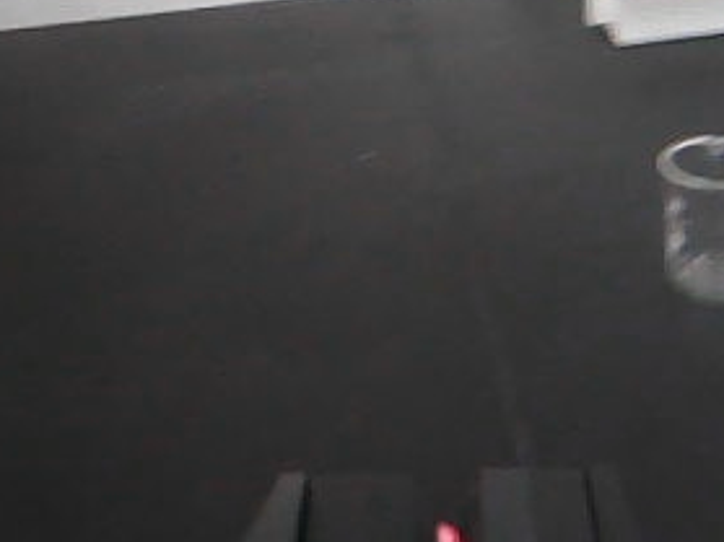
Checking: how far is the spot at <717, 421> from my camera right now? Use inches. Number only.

22.3

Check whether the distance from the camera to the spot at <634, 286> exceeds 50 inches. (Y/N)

N

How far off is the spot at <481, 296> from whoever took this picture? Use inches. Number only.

26.5

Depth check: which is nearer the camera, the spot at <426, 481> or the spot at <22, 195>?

spot at <426, 481>

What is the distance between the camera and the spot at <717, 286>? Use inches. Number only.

25.1

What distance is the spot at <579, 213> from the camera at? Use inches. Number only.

29.0

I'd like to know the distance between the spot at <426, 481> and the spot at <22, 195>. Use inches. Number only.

15.8

